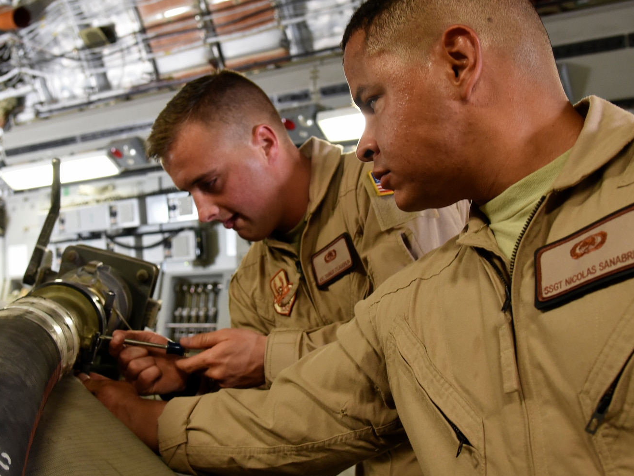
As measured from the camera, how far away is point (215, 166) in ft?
5.33

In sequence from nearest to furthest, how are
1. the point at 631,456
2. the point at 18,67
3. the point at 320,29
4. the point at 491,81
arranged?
the point at 631,456 → the point at 491,81 → the point at 320,29 → the point at 18,67

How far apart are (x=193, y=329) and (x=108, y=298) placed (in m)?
2.28

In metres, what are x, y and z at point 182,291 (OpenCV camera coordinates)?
(-1.02, 0.41, 3.69)

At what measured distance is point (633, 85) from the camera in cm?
265

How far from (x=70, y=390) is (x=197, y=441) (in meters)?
0.29

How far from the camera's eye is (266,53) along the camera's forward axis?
3.47 m

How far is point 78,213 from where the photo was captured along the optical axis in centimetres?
399

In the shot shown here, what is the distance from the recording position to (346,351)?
1031 millimetres

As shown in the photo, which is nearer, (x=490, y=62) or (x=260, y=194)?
(x=490, y=62)

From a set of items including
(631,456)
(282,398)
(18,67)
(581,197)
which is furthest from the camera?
(18,67)

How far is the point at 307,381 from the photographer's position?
1.04 metres

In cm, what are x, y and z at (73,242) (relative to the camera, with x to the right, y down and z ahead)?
(-209, 4, 415)

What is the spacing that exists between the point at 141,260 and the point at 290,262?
48cm

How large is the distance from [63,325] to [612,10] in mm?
2970

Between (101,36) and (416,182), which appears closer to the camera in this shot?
(416,182)

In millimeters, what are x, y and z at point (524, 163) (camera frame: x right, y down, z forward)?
(352, -126, 837)

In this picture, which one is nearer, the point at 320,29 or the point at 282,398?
the point at 282,398

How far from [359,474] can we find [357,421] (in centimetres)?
43

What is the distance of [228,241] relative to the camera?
3610mm

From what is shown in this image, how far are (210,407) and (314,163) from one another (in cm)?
92

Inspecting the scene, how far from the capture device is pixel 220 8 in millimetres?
3410

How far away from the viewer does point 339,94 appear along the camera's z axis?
9.85ft
